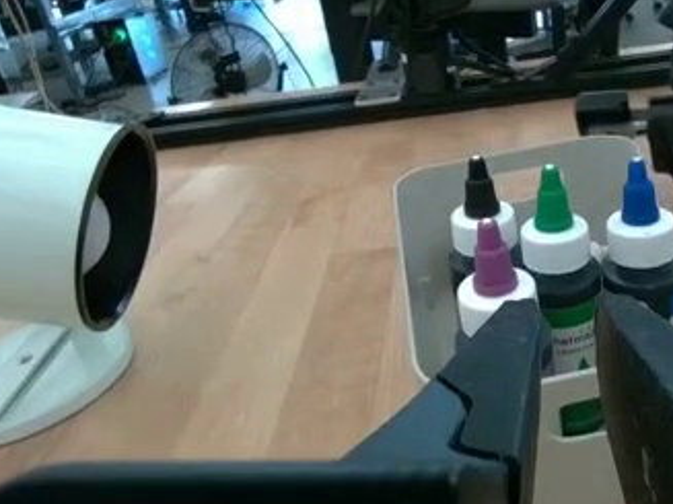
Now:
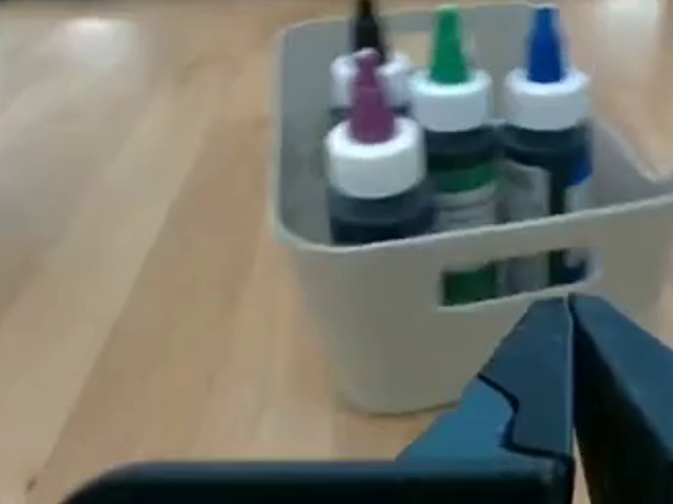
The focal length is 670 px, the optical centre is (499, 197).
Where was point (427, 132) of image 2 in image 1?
[537, 276]
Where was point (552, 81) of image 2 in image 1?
[648, 223]
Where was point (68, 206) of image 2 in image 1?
[216, 344]
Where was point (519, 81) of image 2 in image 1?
[618, 224]
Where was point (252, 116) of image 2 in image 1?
[365, 249]
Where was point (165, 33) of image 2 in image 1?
[283, 174]
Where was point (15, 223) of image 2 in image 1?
[173, 362]
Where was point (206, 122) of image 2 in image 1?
[326, 257]
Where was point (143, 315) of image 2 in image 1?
[289, 447]
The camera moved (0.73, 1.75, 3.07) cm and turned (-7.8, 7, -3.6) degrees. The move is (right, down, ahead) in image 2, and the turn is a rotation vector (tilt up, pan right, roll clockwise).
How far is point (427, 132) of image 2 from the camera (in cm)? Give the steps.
Match in image 1: (537, 276)
Lens distortion: small
Without the rotation = (537, 276) rotated by (7.8, -7, 3.6) degrees = (453, 184)
Disparity in y = 184 - 132 = 52 px
Pixels from centre = 184 - 197 = -13 px
Depth = (focal length * move down - pixels from centre * move ahead) / disparity = (670 * 1.75 - (-13) * 3.07) / 52 = (1172.5 - (-39.91)) / 52 = 1212.41 / 52 = 23.3 cm
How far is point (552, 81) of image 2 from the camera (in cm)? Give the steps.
Match in image 1: (648, 223)
Lens distortion: small
Without the rotation = (648, 223) rotated by (7.8, -7, 3.6) degrees = (565, 139)
Disparity in y = 139 - 81 = 58 px
Pixels from centre = 139 - 197 = -58 px
Depth = (focal length * move down - pixels from centre * move ahead) / disparity = (670 * 1.75 - (-58) * 3.07) / 58 = (1172.5 - (-178.06)) / 58 = 1350.56 / 58 = 23.3 cm
